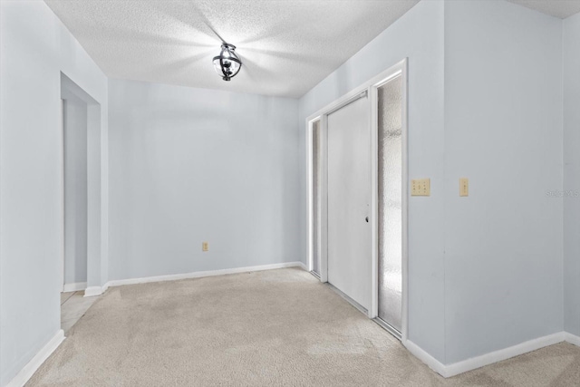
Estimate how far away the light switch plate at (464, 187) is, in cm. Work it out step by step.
Endpoints: (463, 177), (463, 196)
True span ≈ 12.1 cm
Span in the image = 196 − 177 = 19 px
Focal length ≈ 290 px
Depth = focal length × true span ÷ span in the image = 290 × 12.1 ÷ 19 = 184.7 cm
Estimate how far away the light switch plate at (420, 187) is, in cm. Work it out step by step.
Endpoints: (410, 187), (430, 187)
True span ≈ 13.4 cm
Span in the image = 430 − 410 = 20 px
Depth = focal length × true span ÷ span in the image = 290 × 13.4 ÷ 20 = 194.3 cm
